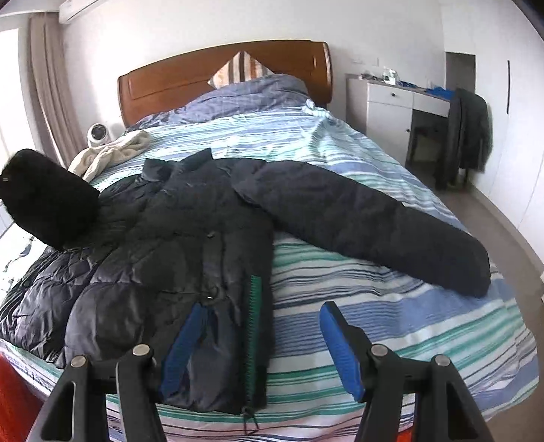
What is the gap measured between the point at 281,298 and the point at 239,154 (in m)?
0.582

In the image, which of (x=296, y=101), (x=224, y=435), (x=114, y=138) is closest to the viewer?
(x=224, y=435)

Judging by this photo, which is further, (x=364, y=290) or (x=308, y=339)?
(x=364, y=290)

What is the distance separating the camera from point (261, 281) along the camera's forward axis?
239 millimetres

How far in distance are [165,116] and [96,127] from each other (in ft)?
2.589

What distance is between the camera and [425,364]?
0.061 meters

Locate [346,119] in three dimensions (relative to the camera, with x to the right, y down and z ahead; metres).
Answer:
(0.717, -0.983, 1.988)

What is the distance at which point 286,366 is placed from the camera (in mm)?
190

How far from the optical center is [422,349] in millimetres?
179

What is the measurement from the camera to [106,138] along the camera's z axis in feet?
5.655

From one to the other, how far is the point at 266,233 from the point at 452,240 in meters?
0.305

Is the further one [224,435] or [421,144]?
[421,144]

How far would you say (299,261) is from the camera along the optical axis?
0.315m

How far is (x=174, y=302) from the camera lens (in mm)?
231

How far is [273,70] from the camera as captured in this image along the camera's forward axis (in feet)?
5.211

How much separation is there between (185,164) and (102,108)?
2.033 metres

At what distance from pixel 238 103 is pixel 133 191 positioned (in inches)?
46.27

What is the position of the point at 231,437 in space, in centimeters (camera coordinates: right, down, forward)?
(-3.2, 18.0, 12.7)

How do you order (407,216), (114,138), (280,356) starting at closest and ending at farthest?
(280,356) → (407,216) → (114,138)

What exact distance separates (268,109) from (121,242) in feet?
4.458

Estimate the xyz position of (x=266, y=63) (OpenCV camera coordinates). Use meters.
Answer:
(-0.029, -1.284, 1.555)

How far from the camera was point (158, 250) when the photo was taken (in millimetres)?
298
